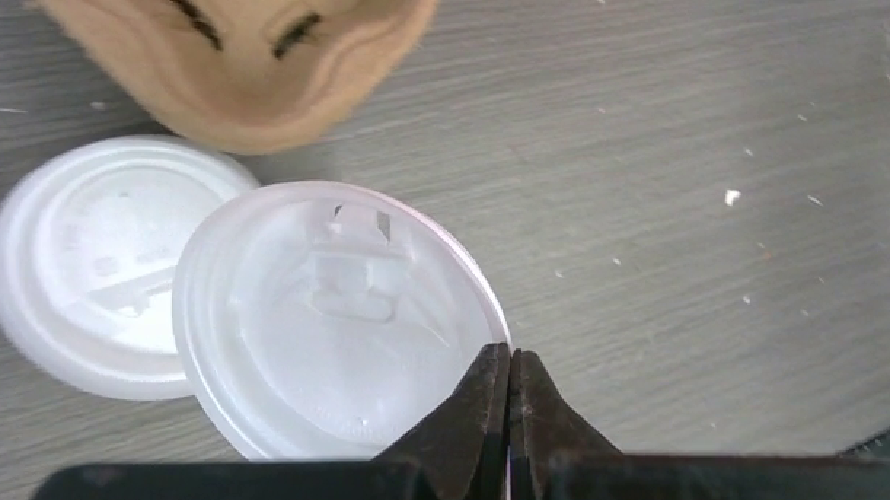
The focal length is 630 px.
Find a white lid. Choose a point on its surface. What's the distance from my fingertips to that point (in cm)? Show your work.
Where the fingertips would meet: pixel (506, 356), depth ≈ 14.9 cm
White lid: pixel (102, 212), depth ≈ 21.4 cm
Forward = object depth − fingertip depth = 21.4 − 14.9 = 6.5 cm
Right of the fingertips ≈ -13.9 cm
Down from the fingertips ≈ -4.1 cm
Distance = √(forward² + right² + down²) = √(6.5² + (-13.9)² + (-4.1)²) = 15.9 cm
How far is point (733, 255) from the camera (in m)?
0.37
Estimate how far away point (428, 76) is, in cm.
28.3
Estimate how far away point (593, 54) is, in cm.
31.3
